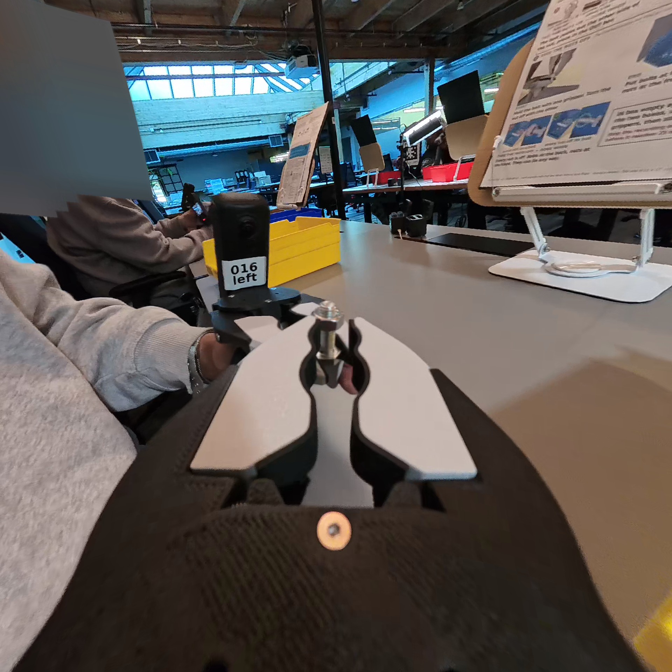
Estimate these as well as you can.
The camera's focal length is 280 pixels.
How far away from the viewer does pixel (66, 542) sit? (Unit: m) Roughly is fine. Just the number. 0.19
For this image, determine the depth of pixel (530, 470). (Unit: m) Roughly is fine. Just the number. 0.07
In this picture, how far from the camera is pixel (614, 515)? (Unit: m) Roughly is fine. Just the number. 0.18
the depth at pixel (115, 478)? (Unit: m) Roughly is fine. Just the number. 0.24
